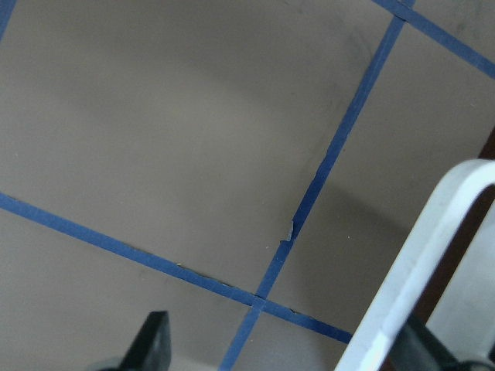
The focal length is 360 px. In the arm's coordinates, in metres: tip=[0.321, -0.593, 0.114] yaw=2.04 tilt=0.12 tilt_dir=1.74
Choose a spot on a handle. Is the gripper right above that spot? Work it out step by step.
Handle: at (418, 263)
Spot straight below the gripper: (247, 243)
Gap right in the picture ≈ 0.053 m
Gap up in the picture ≈ 0.030 m, ignoring height (the point only appears below the landing spot because of the viewpoint)
Picture right, in the arm's axes = (cos(yaw), sin(yaw)) = (cos(2.04), sin(2.04)) = (-0.452, 0.892)
Picture up, in the arm's axes = (-sin(yaw), cos(yaw)) = (-0.892, -0.452)
Move = gap right × picture right + gap up × picture up = 0.053 × (-0.452, 0.892) + 0.030 × (-0.892, -0.452) = (-0.051, 0.034) m
Target = tip + move = (0.321, -0.593) + (-0.051, 0.034) = (0.270, -0.559) m
Distance to move = √((-0.051)² + 0.034²) = 0.061 m
Lined up (within 0.02 m)? 0.061 ≥ 0.02, so no
